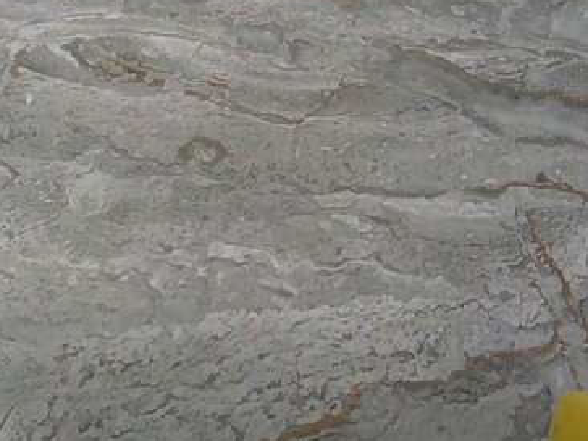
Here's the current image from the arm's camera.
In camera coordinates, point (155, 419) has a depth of 5.8 in.
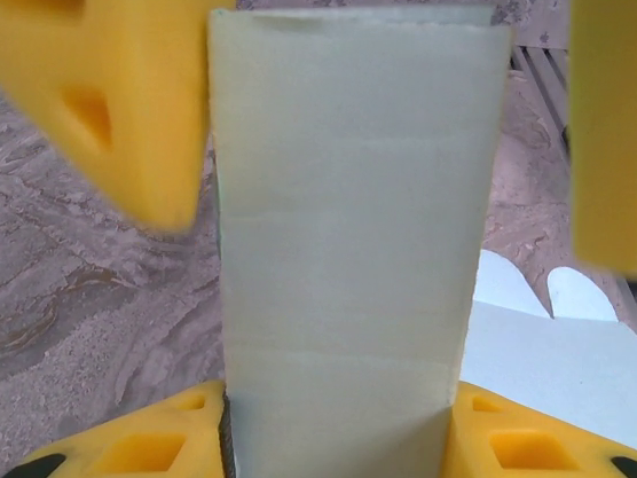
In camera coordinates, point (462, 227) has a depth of 2.5 in.
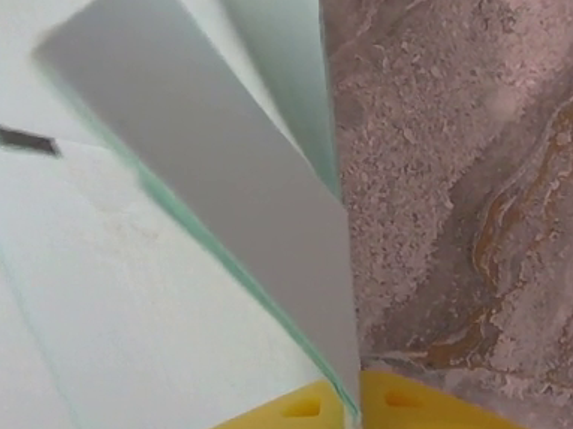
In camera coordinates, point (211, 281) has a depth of 7.3 in.
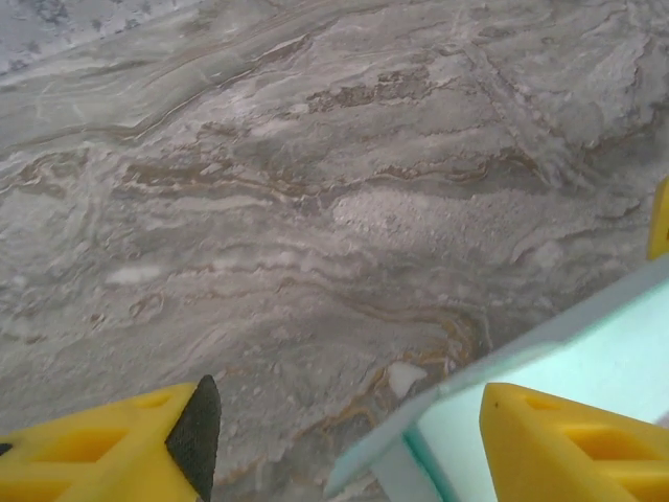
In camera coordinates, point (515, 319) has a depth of 9.9 in.
